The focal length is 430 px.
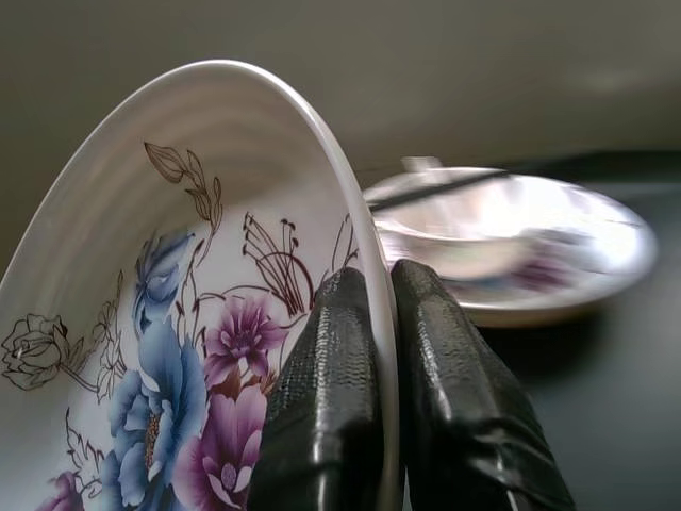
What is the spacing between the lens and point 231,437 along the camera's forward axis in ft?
0.394

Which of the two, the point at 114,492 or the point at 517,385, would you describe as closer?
the point at 517,385

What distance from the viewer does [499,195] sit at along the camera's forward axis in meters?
0.342

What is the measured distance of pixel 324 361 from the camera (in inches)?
2.48

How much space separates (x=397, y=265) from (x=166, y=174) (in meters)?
0.120

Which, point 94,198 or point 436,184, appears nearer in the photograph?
point 94,198

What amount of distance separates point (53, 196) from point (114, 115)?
5.4 cm

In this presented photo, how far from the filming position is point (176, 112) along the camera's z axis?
150mm

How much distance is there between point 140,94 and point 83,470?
137 millimetres

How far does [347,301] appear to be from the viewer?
0.074 meters

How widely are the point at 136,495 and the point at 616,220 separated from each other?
0.325 metres

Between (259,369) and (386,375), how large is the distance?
6.3 cm

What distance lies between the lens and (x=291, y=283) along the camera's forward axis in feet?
0.405

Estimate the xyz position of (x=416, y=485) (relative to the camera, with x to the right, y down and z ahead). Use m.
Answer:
(0.011, 0.033, 0.061)

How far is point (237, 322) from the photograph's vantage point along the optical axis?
13.4 cm

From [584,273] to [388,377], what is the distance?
0.255 m

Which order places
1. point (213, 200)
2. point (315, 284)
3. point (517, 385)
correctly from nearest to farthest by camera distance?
point (517, 385) → point (315, 284) → point (213, 200)

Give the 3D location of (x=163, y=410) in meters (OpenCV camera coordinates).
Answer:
(-0.059, 0.053, 0.144)

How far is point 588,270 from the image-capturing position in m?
0.277

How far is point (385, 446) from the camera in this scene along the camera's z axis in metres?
0.065

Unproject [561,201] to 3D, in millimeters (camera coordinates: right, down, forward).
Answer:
(170, -37, 332)

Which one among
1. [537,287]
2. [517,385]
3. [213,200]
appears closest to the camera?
[517,385]
